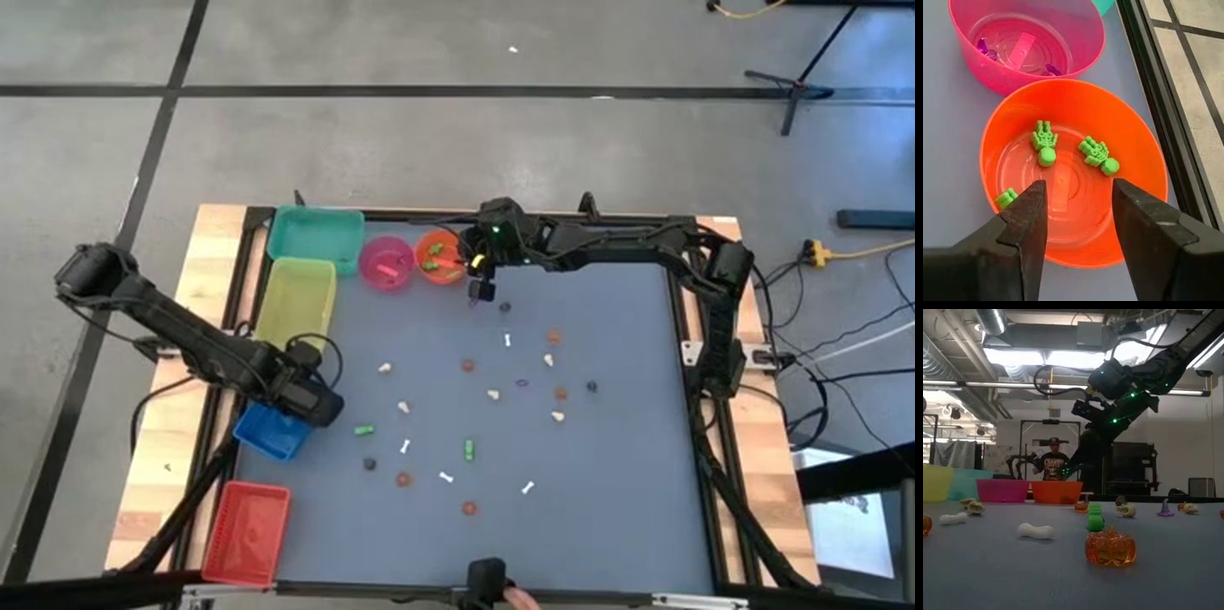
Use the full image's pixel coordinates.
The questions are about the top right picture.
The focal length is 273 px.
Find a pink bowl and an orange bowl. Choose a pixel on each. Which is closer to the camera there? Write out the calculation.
Pink bowl: pixel (1078, 50), depth ≈ 24.1 cm
Orange bowl: pixel (1137, 167), depth ≈ 19.4 cm
Depths: 19.4 < 24.1
Closer: orange bowl
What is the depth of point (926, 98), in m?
0.196
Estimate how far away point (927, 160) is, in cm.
17.8
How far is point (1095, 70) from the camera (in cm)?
26.0
